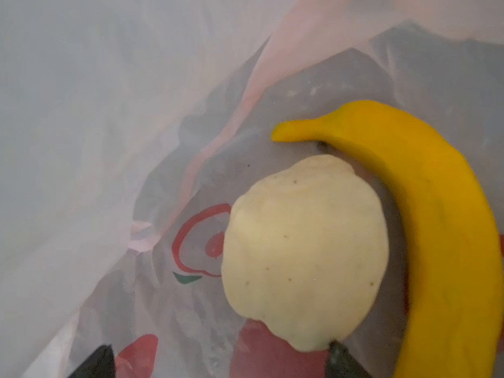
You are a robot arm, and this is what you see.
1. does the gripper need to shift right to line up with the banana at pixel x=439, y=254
yes
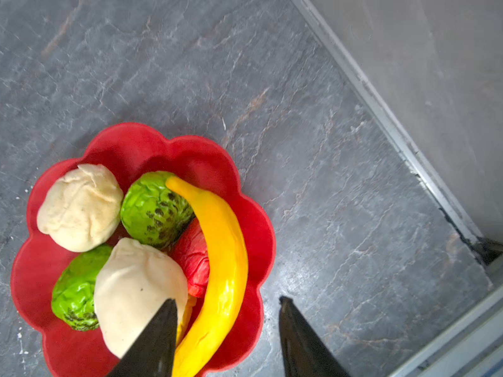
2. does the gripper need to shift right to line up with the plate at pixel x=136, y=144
no
